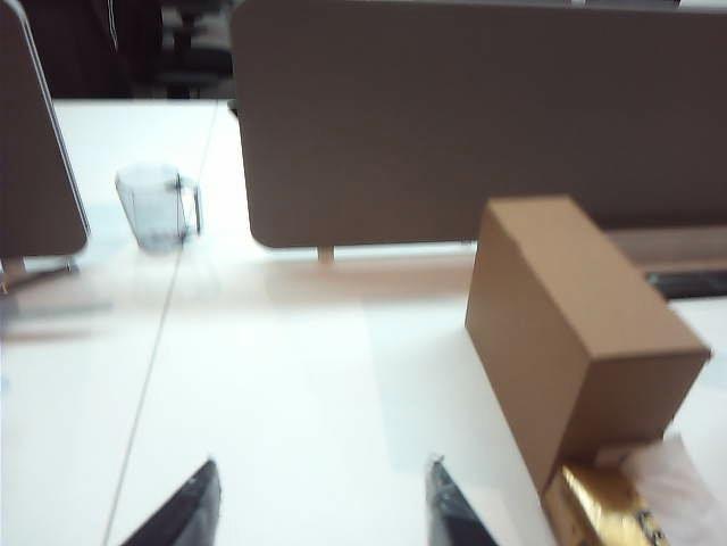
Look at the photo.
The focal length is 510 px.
point (144, 59) depth (from camera)	2.55 meters.
viewer distance to point (518, 295)	0.47 meters.
viewer distance to point (64, 71)	1.93 meters.
depth of point (629, 512)	0.38 meters.
deeper of point (211, 76) and point (444, 308)	Point (211, 76).
distance camera to point (532, 44)	0.59 meters.
